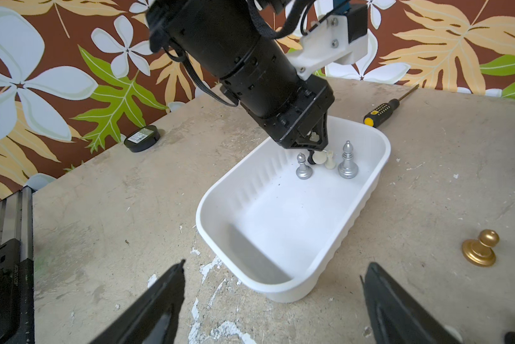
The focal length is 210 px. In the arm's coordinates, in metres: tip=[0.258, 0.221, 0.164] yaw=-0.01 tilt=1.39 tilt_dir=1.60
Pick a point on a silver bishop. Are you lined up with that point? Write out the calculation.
Silver bishop: at (347, 162)
Where the gripper would land if lowered straight down: below the picture
Error right in the picture ≈ 0.084 m
Error up in the picture ≈ 0.196 m
Picture right, in the arm's axes = (cos(yaw), sin(yaw)) = (cos(-0.01), sin(-0.01)) = (1.000, -0.010)
Picture up, in the arm's axes = (-sin(yaw), cos(yaw)) = (0.010, 1.000)
Move = error right × picture right + error up × picture up = 0.084 × (1.000, -0.010) + 0.196 × (0.010, 1.000) = (0.086, 0.195) m
Target = tip + move = (0.258, 0.221) + (0.086, 0.195) = (0.344, 0.416) m
Length of the move = √(0.086² + 0.195²) = 0.213 m
Lined up (within 0.02 m)? 0.213 ≥ 0.02, so no
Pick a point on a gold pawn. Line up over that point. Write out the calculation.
Gold pawn: at (480, 249)
Where the gripper would land if lowered straight down: below the picture
Error right in the picture ≈ 0.177 m
Error up in the picture ≈ 0.069 m
Picture right, in the arm's axes = (cos(yaw), sin(yaw)) = (cos(-0.01), sin(-0.01)) = (1.000, -0.010)
Picture up, in the arm's axes = (-sin(yaw), cos(yaw)) = (0.010, 1.000)
Move = error right × picture right + error up × picture up = 0.177 × (1.000, -0.010) + 0.069 × (0.010, 1.000) = (0.178, 0.067) m
Target = tip + move = (0.258, 0.221) + (0.178, 0.067) = (0.436, 0.288) m
Length of the move = √(0.178² + 0.067²) = 0.190 m
Lined up to begin with (within 0.02 m)? 0.190 ≥ 0.02, so no
